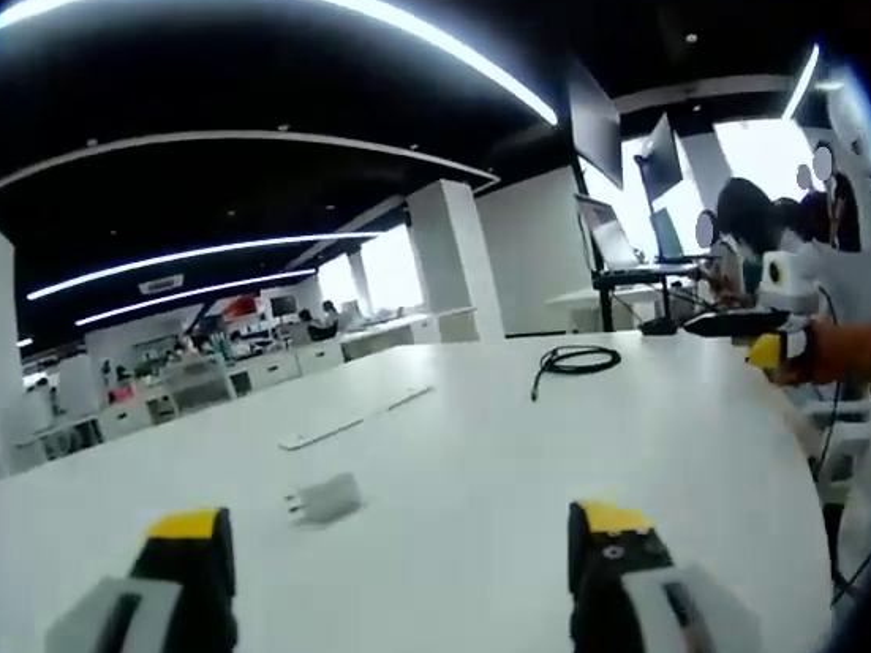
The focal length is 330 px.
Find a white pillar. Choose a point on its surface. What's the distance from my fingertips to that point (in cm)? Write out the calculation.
Where the fingertips would meet: pixel (388, 483), depth ~ 12.4 cm
White pillar: pixel (446, 234), depth ~ 443.7 cm
Forward = object depth - fingertip depth = 443.7 - 12.4 = 431.3 cm
Right of the fingertips ~ 72.5 cm
Down from the fingertips ~ -175.0 cm
Straight-line distance = sqrt(forward**2 + right**2 + down**2) = sqrt(431.3**2 + 72.5**2 + (-175.0)**2) = 471.1 cm
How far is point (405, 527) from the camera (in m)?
0.235
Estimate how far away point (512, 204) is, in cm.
484.4
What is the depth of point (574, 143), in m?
0.582
